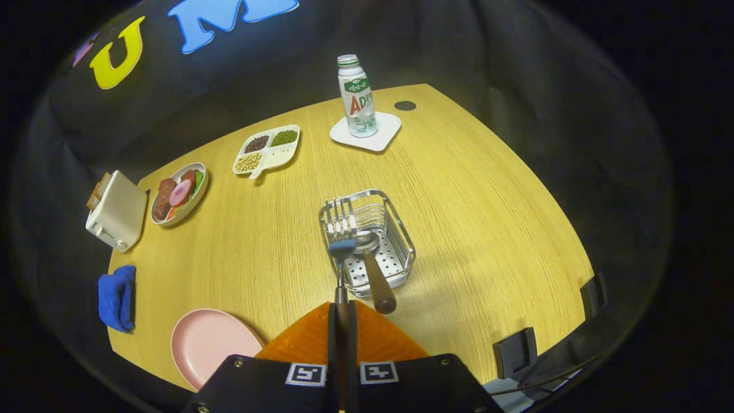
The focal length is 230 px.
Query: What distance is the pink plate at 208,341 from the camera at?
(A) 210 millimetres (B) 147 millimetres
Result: A
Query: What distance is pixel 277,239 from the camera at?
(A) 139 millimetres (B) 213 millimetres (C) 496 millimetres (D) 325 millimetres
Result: D
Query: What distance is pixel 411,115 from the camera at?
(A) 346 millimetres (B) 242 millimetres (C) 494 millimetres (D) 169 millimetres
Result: C
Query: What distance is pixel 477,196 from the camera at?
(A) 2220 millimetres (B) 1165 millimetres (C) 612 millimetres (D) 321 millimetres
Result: D
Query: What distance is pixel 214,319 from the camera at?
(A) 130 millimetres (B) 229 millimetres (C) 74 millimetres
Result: B
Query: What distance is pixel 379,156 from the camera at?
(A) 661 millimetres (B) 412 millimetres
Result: B
